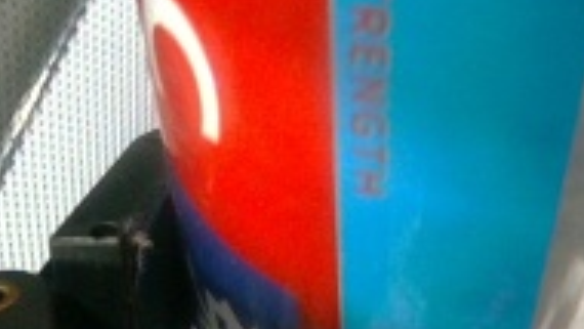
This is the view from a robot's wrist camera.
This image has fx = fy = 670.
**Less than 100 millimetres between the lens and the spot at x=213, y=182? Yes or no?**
yes

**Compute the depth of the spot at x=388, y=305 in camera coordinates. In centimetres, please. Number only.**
6.1

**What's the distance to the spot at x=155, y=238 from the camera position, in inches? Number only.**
2.9

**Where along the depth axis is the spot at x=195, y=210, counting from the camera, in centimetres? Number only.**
6.9

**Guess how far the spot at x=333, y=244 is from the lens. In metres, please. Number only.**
0.059

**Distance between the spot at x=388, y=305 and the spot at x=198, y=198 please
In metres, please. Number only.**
0.021

